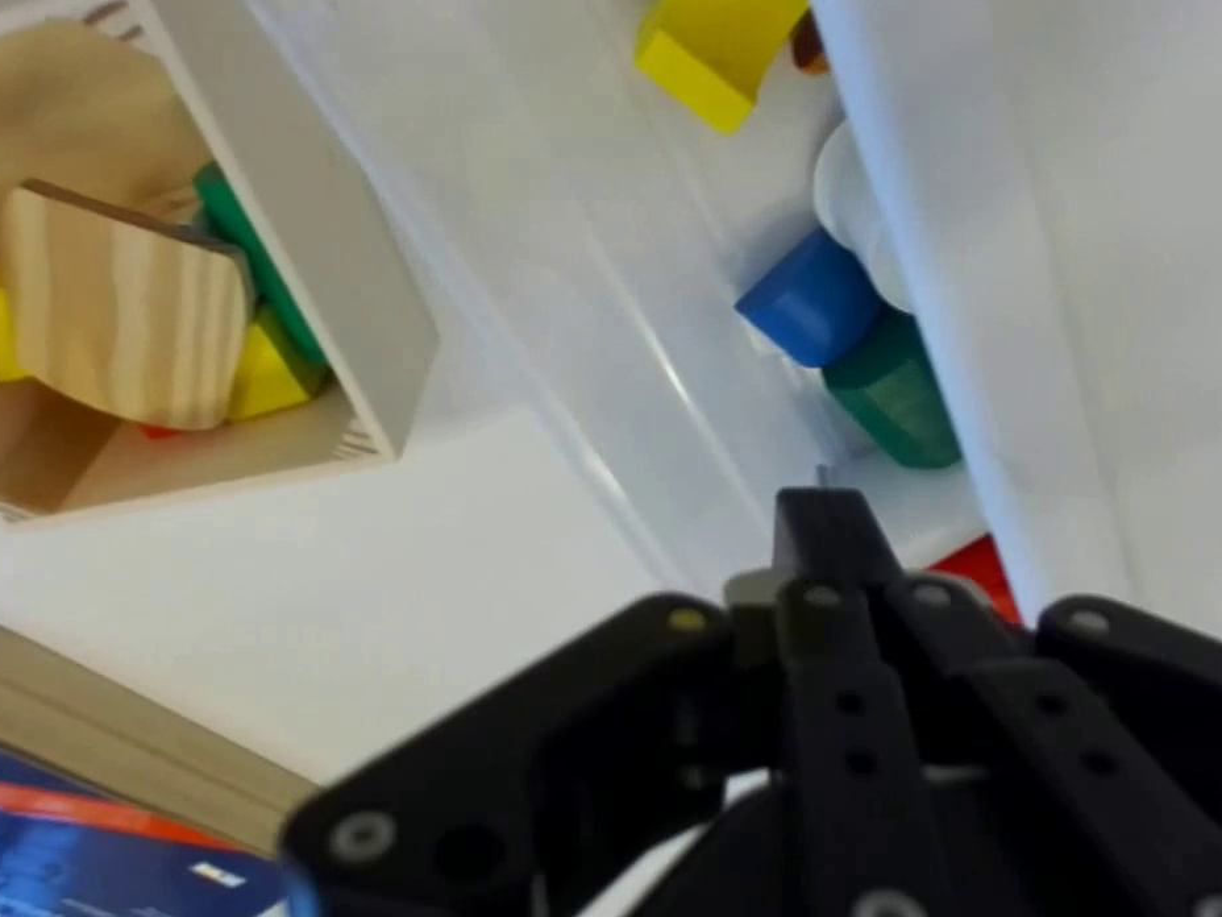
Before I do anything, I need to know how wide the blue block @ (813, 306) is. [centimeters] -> 3.3 cm
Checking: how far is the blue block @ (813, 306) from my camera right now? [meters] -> 0.278 m
